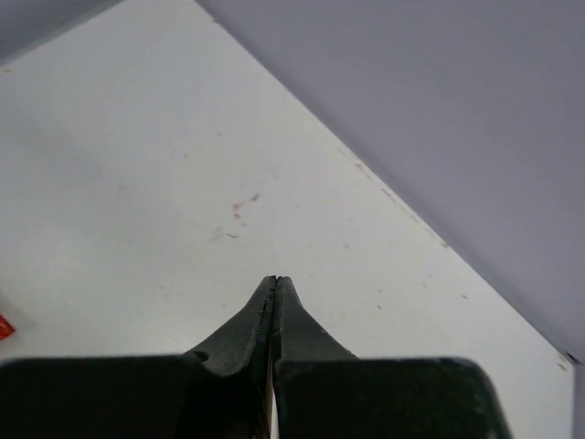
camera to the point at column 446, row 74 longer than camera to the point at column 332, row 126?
No.

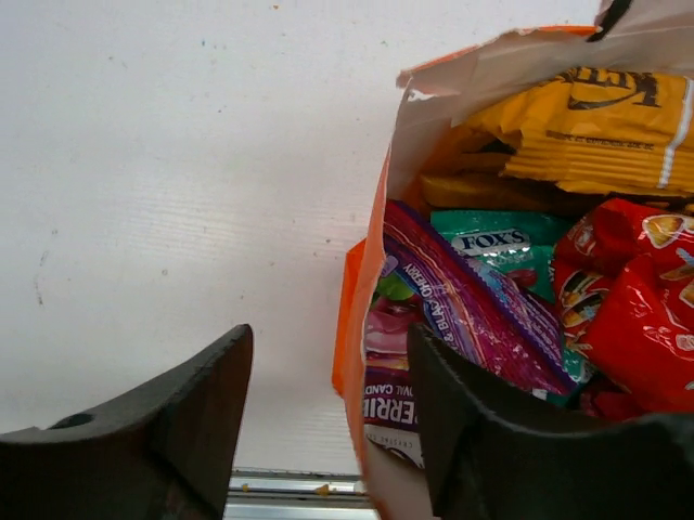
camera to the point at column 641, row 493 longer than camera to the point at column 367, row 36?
No.

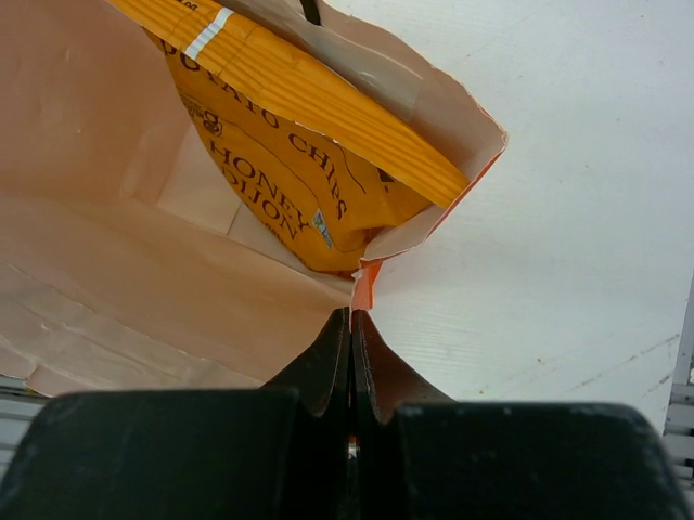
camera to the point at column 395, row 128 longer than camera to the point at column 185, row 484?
Yes.

